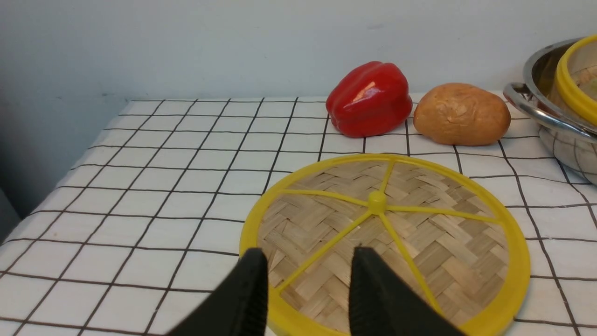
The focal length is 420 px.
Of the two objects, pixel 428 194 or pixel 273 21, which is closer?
pixel 428 194

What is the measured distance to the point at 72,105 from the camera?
0.608 metres

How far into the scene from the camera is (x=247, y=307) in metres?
0.084

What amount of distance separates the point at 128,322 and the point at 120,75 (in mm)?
384

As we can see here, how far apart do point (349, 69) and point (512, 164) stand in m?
0.233

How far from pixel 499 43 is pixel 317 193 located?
32.4 cm

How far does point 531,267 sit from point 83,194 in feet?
1.338

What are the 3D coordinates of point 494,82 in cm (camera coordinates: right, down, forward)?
(25.4, -11.9, 55.4)

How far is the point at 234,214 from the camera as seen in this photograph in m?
0.388

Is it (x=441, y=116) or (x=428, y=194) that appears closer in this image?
(x=428, y=194)

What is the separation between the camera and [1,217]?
1.716ft

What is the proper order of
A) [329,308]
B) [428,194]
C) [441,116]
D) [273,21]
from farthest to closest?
[273,21]
[441,116]
[428,194]
[329,308]

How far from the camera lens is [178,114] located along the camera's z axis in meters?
0.553

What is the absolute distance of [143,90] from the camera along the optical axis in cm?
58.7

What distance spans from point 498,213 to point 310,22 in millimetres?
317

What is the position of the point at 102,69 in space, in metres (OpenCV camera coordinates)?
(-0.267, -0.140, 0.571)

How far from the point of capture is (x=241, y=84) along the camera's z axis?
57.3 centimetres

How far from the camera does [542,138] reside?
0.425 metres

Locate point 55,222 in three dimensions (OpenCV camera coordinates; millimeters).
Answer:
(-225, 46, 390)

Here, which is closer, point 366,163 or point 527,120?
point 366,163

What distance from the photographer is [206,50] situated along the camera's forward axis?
1.793 ft

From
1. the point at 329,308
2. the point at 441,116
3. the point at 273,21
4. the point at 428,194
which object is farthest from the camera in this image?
the point at 273,21

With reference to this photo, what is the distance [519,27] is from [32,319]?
57.6 centimetres
